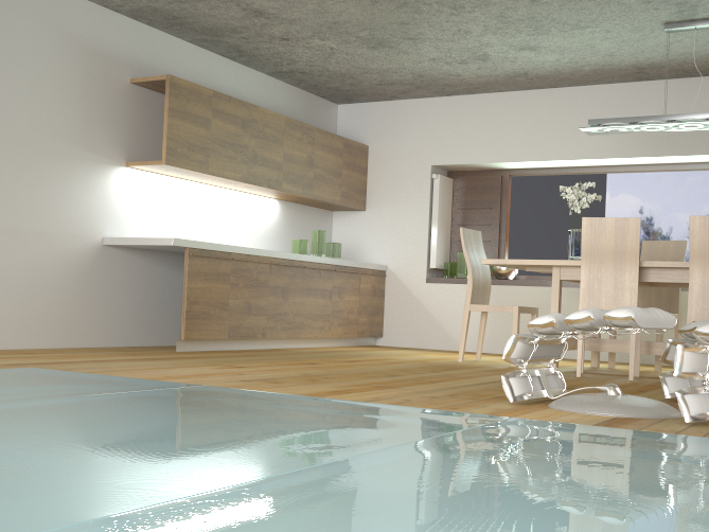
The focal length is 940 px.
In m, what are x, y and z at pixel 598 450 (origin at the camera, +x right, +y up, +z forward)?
(0.71, -0.54, 2.73)

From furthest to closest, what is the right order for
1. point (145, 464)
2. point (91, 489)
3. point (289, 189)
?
1. point (289, 189)
2. point (145, 464)
3. point (91, 489)

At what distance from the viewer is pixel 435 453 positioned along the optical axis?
254cm

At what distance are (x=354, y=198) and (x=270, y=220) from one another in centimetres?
101

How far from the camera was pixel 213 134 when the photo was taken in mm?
7305

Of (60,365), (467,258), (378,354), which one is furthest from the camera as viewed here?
(378,354)

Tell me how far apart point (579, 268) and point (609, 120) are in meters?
1.19

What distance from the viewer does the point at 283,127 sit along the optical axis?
8.16 m

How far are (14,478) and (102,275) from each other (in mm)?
5022

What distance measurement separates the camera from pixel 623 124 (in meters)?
6.81

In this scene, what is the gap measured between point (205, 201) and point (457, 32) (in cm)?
247

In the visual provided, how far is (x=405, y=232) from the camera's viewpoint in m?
9.28

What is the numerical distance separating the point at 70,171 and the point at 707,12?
4447mm

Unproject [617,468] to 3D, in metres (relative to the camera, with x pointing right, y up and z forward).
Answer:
(0.68, -0.52, 2.42)

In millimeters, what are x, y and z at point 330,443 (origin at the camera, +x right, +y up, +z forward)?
(-69, -497, 2616)

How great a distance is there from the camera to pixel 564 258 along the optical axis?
352 inches

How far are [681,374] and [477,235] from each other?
390cm

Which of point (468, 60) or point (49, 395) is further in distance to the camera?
point (468, 60)

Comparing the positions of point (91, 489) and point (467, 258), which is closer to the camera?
point (91, 489)

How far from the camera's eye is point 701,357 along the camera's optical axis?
3548mm

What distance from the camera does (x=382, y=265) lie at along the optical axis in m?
9.25

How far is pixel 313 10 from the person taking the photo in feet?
21.8

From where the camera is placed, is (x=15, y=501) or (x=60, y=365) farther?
(x=60, y=365)
